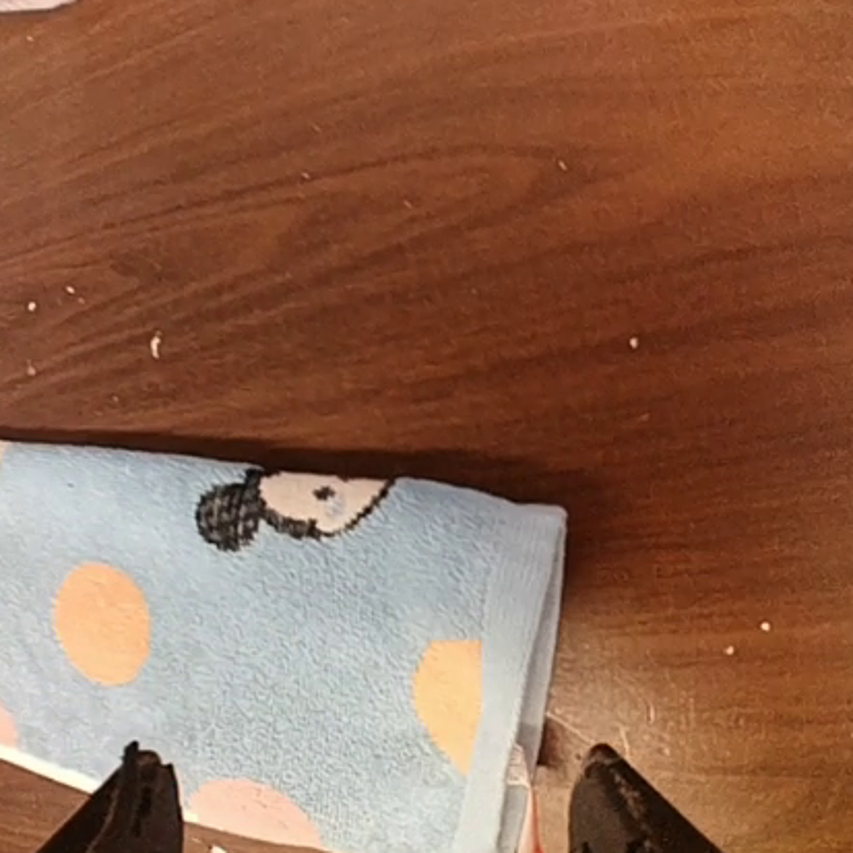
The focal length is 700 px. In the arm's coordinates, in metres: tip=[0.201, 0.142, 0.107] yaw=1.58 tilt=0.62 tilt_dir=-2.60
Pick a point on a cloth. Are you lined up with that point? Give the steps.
Cloth: at (329, 645)
Going straight down, the gripper lands at: (479, 662)
Offset right in the picture ≈ -0.043 m
Offset up in the picture ≈ 0.001 m
Picture right, in the arm's axes = (cos(yaw), sin(yaw)) = (cos(1.58), sin(1.58)) = (-0.009, 1.000)
Picture up, in the arm's axes = (-sin(yaw), cos(yaw)) = (-1.000, -0.009)
Move = offset right × picture right + offset up × picture up = -0.043 × (-0.009, 1.000) + 0.001 × (-1.000, -0.009) = (-0.001, -0.043) m
Goal = tip + move = (0.201, 0.142) + (-0.001, -0.043) = (0.200, 0.099) m
Length of the move = √((-0.001)² + (-0.043)²) = 0.043 m
Lined up (within 0.02 m)? 0.043 ≥ 0.02, so no
